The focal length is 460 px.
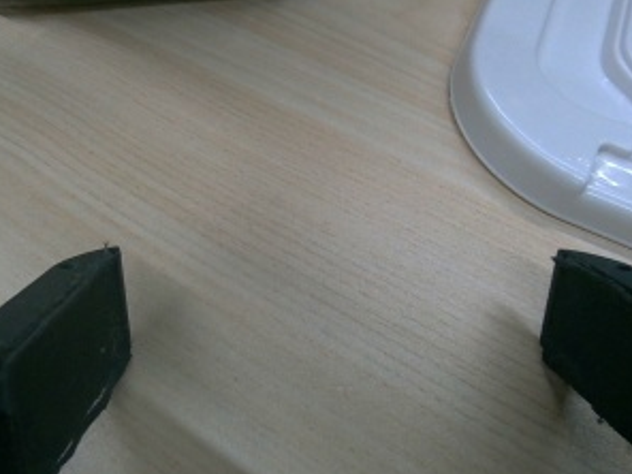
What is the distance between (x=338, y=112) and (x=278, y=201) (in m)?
0.03

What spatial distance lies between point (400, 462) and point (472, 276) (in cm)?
4.4

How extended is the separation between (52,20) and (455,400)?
0.16 meters

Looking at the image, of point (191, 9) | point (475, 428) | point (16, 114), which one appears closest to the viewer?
point (475, 428)

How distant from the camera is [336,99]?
13.3 cm

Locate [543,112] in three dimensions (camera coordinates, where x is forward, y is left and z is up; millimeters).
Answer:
(116, -55, 31)

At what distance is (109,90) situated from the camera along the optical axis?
0.430ft

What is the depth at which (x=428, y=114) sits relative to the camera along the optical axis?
0.13 meters

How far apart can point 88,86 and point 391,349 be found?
0.11 meters

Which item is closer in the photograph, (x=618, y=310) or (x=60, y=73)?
(x=618, y=310)

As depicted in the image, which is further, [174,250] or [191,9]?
[191,9]

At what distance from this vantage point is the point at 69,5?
147mm

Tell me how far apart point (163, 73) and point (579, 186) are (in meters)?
0.12

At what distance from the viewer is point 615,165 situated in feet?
0.36

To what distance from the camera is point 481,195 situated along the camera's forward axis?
12.0cm

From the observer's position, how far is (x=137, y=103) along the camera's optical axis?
0.424ft

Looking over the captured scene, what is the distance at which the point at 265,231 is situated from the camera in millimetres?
112

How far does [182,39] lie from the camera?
14.2 cm

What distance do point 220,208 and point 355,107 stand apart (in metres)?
0.05

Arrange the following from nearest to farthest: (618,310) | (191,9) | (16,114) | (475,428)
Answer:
(618,310) < (475,428) < (16,114) < (191,9)

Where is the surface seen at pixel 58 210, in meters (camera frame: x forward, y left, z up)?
(0.112, 0.064, 0.007)

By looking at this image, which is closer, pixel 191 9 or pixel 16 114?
pixel 16 114

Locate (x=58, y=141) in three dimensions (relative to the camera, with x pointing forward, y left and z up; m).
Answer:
(0.122, 0.070, 0.026)
